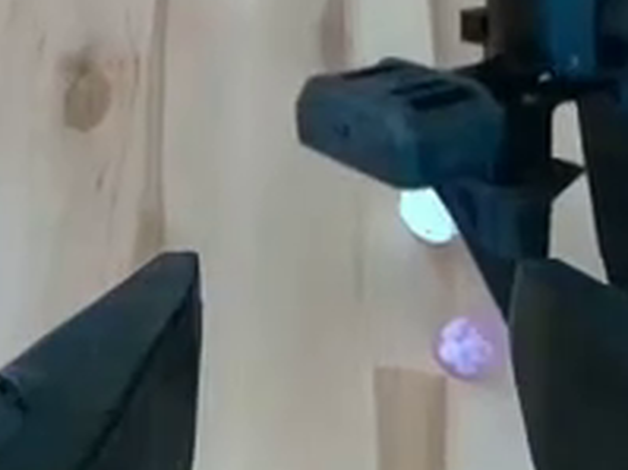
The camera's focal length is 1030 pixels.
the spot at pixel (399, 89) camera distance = 0.284 m.
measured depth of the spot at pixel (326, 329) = 0.388 m.
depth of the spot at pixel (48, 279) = 0.349 m.
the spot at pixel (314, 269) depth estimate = 0.395 m.
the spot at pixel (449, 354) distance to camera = 0.406 m.
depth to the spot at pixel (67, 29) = 0.390 m.
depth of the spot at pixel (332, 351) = 0.385 m.
